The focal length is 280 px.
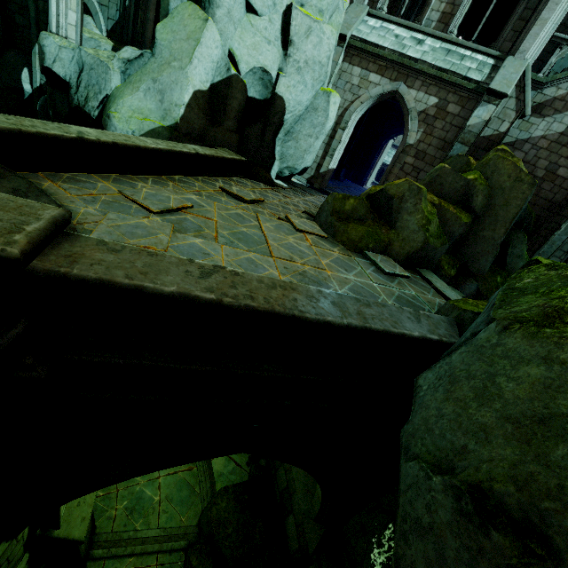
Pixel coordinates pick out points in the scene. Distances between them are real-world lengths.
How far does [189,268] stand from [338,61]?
14.1m

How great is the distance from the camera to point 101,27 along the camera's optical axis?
12258 millimetres

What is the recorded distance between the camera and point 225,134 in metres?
10.1

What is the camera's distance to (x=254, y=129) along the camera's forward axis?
11.0 metres

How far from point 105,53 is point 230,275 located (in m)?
11.7

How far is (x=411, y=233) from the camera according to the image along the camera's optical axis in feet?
27.7

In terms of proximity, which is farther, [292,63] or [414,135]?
[414,135]

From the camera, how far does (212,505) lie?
26.3 feet

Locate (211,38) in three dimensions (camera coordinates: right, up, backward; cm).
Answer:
(-218, 739, -855)

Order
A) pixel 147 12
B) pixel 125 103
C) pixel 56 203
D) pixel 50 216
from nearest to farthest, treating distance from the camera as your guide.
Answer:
pixel 50 216
pixel 56 203
pixel 125 103
pixel 147 12

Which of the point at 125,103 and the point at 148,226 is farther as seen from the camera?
the point at 125,103

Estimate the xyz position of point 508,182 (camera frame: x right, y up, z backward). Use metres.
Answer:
(7.69, 3.47, -9.70)

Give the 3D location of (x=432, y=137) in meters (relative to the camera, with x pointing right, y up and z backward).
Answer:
(6.46, 6.38, -12.34)

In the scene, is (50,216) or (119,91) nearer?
(50,216)

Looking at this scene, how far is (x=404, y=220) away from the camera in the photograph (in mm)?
8578

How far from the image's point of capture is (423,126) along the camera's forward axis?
40.5 feet

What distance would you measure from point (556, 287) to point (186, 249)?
4.76 meters

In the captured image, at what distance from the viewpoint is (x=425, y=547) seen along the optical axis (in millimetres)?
1883

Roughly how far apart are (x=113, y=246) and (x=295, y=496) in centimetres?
855

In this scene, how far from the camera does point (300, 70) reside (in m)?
10.2

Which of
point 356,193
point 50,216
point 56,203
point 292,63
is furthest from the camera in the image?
point 356,193

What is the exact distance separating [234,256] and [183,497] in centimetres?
792

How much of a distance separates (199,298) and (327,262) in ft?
14.3
